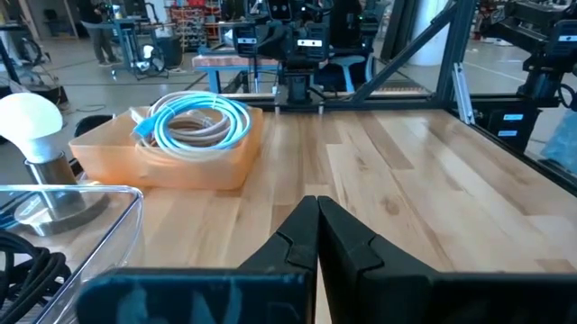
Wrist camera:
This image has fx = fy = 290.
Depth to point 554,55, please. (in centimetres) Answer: 67.9
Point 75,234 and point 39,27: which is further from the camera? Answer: point 39,27
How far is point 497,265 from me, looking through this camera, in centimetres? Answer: 28.8
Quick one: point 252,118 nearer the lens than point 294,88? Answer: yes
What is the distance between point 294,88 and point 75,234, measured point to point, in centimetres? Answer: 53.9
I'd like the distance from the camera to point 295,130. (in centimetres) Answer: 62.2
